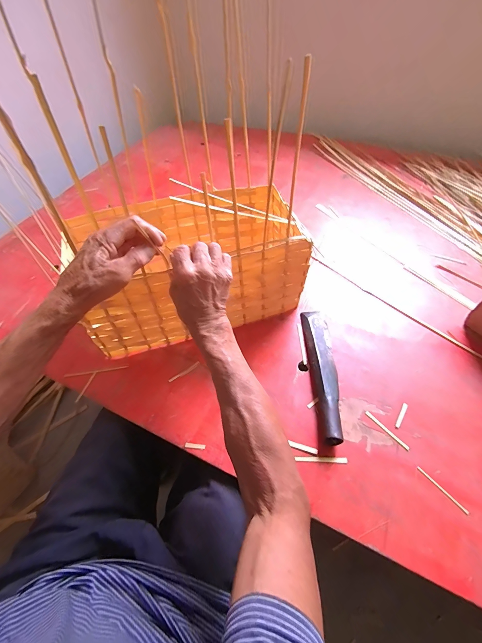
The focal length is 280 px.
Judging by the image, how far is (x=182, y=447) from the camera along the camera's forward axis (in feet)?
1.529

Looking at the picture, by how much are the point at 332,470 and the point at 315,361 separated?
0.599ft

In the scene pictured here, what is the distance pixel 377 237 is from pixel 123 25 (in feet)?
2.669

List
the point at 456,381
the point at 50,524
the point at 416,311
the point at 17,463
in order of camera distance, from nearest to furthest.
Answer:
1. the point at 50,524
2. the point at 456,381
3. the point at 416,311
4. the point at 17,463

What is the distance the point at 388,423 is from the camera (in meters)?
0.475

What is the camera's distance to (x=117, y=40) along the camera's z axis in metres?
0.683

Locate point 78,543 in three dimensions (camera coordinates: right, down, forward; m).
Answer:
(-0.224, 0.306, 0.387)

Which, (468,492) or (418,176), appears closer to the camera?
(468,492)

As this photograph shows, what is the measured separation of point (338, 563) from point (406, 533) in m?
0.639

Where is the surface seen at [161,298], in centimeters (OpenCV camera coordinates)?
(-13.3, -3.9, 47.1)

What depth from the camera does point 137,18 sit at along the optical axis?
66.8 cm

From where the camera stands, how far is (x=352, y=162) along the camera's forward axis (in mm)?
1002

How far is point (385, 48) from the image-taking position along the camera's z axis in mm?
1012

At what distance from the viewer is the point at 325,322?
60.1 centimetres

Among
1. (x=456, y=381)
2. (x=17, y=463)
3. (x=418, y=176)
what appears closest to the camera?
(x=456, y=381)

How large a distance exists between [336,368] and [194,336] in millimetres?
297

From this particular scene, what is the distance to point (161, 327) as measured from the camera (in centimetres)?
52.7

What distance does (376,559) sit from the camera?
79.8 centimetres

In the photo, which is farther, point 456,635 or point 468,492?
point 456,635

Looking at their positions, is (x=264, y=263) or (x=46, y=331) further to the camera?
(x=264, y=263)

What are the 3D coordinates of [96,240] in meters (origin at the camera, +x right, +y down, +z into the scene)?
(-0.166, -0.094, 0.323)

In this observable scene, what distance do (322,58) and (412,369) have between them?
47.26 inches

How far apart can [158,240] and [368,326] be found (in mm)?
458
